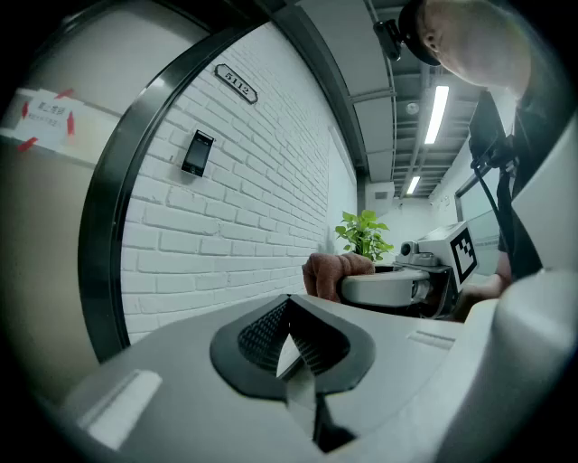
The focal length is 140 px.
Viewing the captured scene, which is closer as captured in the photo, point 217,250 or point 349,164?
point 217,250

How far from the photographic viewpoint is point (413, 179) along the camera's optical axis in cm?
310.4

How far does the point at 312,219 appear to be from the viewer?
43.44 inches

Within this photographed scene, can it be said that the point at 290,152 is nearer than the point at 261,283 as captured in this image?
No

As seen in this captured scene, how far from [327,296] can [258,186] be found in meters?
0.59

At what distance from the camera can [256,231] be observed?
615mm

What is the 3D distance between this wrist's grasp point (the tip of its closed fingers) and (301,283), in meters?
0.94

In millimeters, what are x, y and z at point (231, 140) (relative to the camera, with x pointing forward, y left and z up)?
(477, 238, 368)

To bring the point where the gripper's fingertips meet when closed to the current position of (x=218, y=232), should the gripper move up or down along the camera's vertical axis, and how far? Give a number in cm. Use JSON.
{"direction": "up", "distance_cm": 4.3}

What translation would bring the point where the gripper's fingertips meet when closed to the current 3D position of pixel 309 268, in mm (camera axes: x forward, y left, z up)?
(40, -14, 10)

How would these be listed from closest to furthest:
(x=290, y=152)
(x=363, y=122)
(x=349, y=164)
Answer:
(x=290, y=152) → (x=363, y=122) → (x=349, y=164)

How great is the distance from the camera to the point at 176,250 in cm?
34.2

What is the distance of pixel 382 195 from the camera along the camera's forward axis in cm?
363.4

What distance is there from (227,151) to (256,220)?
1.039ft

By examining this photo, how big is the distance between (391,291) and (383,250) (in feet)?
4.39

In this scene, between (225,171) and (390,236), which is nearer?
(225,171)

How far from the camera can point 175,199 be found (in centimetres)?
33.6

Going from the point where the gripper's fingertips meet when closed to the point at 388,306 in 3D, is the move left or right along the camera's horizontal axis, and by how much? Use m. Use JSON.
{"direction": "right", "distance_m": 0.090}

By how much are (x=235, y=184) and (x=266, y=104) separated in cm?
56.2

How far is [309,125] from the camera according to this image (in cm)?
106.5

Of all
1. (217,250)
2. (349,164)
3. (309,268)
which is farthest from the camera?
(349,164)

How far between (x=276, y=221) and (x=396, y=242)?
4729 millimetres

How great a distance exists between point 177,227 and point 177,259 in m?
0.10

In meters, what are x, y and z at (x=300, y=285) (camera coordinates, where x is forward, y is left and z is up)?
(0.972, -0.080, -0.412)

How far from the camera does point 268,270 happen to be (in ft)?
2.25

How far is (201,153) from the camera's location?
0.36m

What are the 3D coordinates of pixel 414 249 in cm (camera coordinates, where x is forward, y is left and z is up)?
(14.8, -17.1, -2.6)
